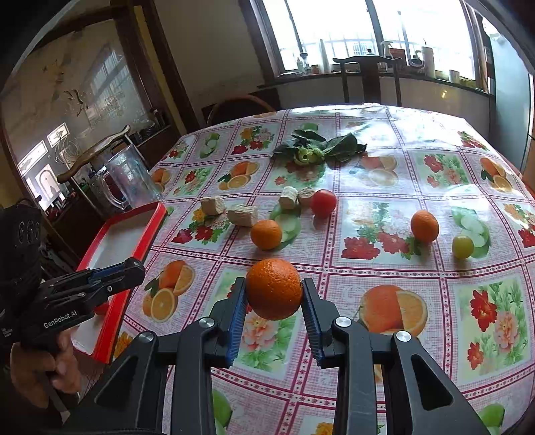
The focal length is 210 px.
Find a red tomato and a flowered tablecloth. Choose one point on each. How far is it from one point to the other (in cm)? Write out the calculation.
Red tomato: at (323, 202), depth ≈ 23.4 cm
Flowered tablecloth: at (384, 267), depth ≈ 17.7 cm
Gap across the image ≈ 8.4 cm
Depth gap = 23.4 − 17.7 = 5.7 cm
Total distance = √(gap across the image² + depth gap²) = √(8.4² + 5.7²) = 10.2 cm
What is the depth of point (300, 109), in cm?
44.2
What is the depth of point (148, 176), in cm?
38.2
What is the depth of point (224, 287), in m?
0.210
